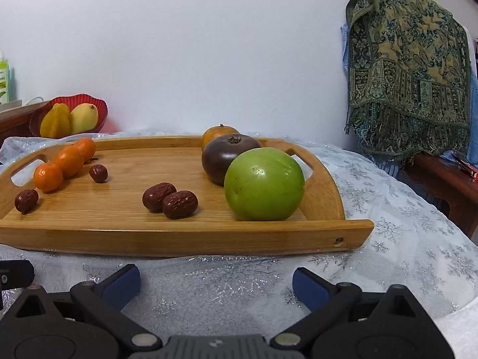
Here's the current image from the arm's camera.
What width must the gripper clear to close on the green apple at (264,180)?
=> 58 mm
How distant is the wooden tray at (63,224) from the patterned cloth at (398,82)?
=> 793 mm
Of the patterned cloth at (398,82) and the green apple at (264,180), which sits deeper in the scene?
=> The patterned cloth
